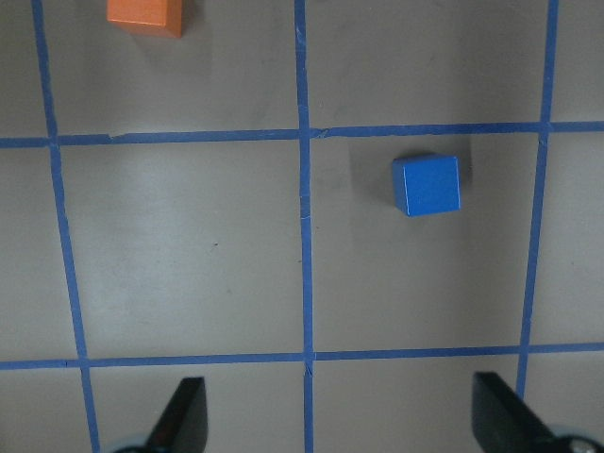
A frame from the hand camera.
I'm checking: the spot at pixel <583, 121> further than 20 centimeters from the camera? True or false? True
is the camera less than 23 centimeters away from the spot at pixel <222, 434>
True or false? False
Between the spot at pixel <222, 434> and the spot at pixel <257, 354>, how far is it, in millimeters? Close to 109 millimeters.
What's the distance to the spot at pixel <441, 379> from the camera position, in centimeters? Somewhere near 49.0 centimeters.
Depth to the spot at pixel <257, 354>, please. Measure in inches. The camera is 18.9 inches from the spot at pixel <257, 354>.
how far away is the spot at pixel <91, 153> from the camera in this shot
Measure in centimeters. Around 43.1 centimeters.
